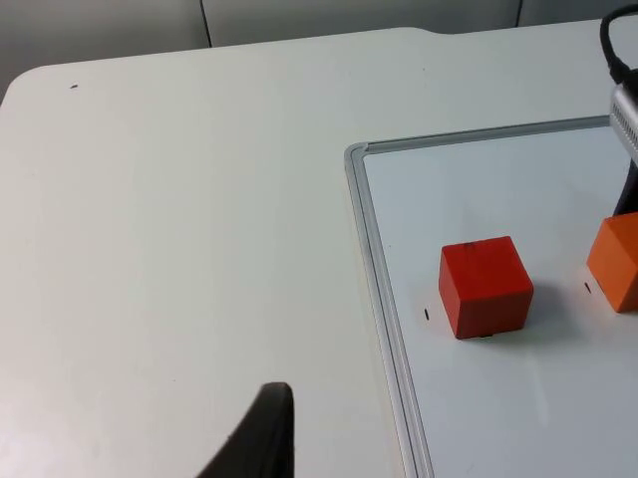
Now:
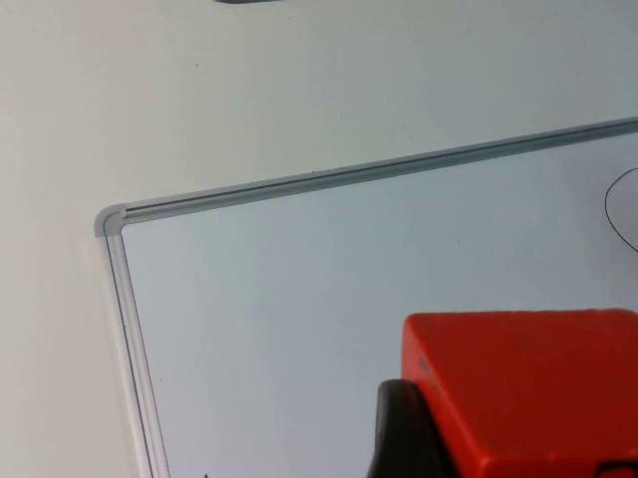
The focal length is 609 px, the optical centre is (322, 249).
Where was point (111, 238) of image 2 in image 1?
[355, 161]
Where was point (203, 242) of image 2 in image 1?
[426, 165]
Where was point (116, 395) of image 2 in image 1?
[355, 254]
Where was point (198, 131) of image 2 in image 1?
[423, 102]
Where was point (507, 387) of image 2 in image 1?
on the gripper
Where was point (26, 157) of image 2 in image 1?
[299, 117]
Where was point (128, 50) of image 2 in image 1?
[372, 58]
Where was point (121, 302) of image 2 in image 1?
[361, 198]
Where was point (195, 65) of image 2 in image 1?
[422, 64]
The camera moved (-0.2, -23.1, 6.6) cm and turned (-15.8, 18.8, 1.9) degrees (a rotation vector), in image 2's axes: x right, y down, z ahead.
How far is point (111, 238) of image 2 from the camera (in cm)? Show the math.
Same point in image 1: (355, 161)
Lens distortion: small
Without the rotation = (355, 161) rotated by (15.8, -18.8, -1.9) degrees = (137, -29)
Shift in y = -29 − 238 = -267 px
Pixels from centre = -29 − 249 = -278 px
Depth = (focal length × move down − pixels from centre × move ahead) / shift = (609 × (-23.1) − (-278) × 6.6) / (-267) = (-14067.9 − (-1834.8)) / (-267) = -12233.1 / (-267) = 45.8 cm
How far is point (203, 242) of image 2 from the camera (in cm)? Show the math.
Same point in image 1: (426, 165)
Lens distortion: small
Without the rotation = (426, 165) rotated by (15.8, -18.8, -1.9) degrees = (217, -19)
Shift in y = -19 − 242 = -261 px
Pixels from centre = -19 − 249 = -268 px
Depth = (focal length × move down − pixels from centre × move ahead) / shift = (609 × (-23.1) − (-268) × 6.6) / (-261) = (-14067.9 − (-1768.8)) / (-261) = -12299.1 / (-261) = 47.1 cm
